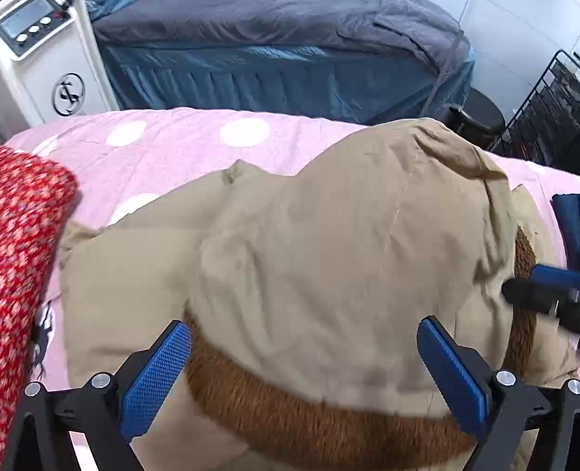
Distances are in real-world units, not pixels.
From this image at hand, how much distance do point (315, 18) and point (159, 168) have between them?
65.2 centimetres

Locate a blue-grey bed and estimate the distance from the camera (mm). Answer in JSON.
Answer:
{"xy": [282, 41], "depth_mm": 723}

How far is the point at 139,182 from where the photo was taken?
13.24 inches

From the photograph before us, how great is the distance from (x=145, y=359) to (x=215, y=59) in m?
1.027

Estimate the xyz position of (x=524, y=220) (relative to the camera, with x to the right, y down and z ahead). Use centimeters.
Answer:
(26.3, -1.7, 24.3)

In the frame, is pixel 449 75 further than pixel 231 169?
Yes

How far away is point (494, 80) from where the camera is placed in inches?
41.09

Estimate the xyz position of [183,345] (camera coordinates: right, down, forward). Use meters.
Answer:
(-0.044, 0.044, 0.105)

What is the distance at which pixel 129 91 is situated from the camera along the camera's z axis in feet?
3.493

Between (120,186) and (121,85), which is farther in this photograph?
(121,85)

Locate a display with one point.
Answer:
[23,16]

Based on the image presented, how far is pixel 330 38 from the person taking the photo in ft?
2.179

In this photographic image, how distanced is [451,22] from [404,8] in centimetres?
15.7

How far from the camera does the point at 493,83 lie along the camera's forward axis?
3.485 feet

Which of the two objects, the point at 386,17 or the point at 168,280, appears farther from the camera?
the point at 386,17

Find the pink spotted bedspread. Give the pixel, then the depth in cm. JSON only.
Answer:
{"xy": [175, 143], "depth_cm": 37.7}

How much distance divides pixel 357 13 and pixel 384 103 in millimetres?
306

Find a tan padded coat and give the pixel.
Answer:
[328, 250]

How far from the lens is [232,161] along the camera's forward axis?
1.188ft

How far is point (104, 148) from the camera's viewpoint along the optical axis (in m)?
0.367

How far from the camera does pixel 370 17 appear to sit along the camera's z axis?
60.8 centimetres
